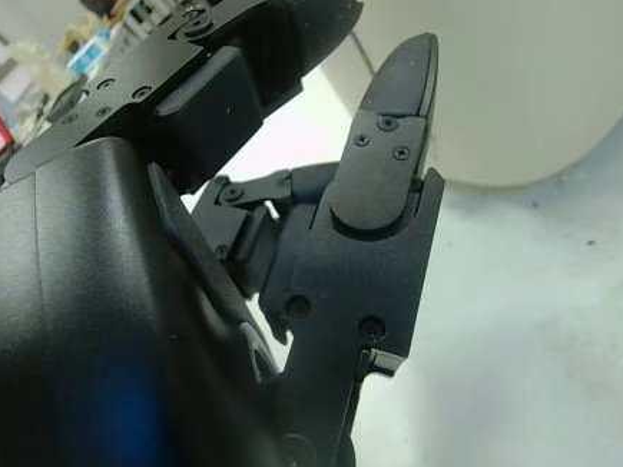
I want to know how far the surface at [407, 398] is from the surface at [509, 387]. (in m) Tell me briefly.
Around 0.033 metres, point to point.
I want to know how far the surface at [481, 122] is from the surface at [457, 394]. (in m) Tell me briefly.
Around 0.092 metres, point to point.
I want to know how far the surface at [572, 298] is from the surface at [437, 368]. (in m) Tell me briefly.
Around 0.048 metres, point to point.
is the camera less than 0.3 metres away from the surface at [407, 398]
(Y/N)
Y
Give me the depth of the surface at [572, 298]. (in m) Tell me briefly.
I'd say 0.141 metres.
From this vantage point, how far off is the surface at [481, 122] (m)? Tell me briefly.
0.152 metres, roughly.
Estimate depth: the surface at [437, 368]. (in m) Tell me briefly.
Around 0.151 metres.
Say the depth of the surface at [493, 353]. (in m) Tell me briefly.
Estimated at 0.144 metres.
